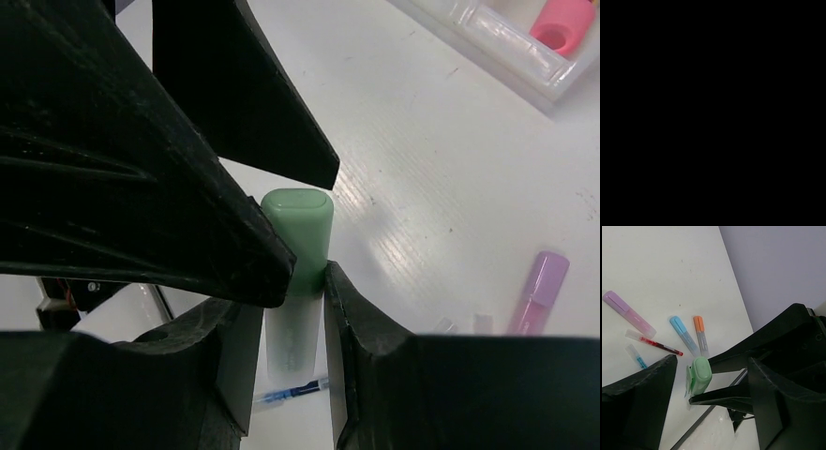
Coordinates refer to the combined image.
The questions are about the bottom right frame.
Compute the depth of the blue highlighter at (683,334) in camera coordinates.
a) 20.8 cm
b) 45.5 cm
b)
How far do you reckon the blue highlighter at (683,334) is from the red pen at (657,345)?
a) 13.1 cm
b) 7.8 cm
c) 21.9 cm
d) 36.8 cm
b)
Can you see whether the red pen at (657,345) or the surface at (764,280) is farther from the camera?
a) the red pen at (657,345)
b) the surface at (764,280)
b)
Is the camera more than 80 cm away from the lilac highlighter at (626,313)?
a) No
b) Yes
a)
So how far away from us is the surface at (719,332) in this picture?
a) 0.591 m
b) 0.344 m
a)
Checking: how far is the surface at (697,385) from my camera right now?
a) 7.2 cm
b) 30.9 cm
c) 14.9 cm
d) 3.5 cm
c)
